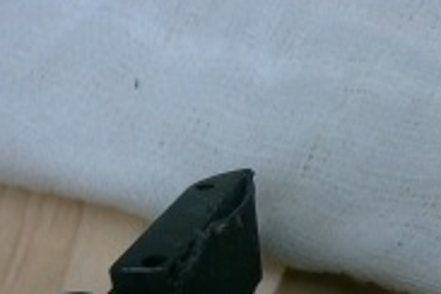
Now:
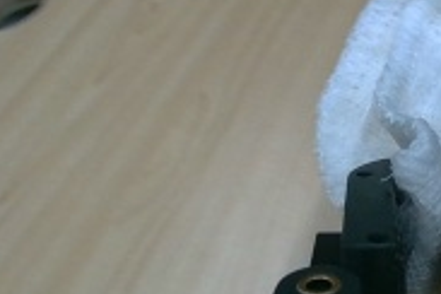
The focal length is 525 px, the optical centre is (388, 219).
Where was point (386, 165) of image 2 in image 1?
moved
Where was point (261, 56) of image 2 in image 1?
out of view
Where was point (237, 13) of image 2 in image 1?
out of view
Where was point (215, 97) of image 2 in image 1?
out of view
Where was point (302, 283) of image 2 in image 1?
on the gripper
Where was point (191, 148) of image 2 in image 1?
out of view
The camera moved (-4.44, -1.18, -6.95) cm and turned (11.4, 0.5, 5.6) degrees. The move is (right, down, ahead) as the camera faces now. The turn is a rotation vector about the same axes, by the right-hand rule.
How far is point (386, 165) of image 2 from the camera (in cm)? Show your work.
Match in image 1: it moved, so can't triangulate
Depth ≈ 10.3 cm
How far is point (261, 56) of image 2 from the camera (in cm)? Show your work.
Match in image 1: out of view, so can't triangulate
Depth ≈ 26.7 cm
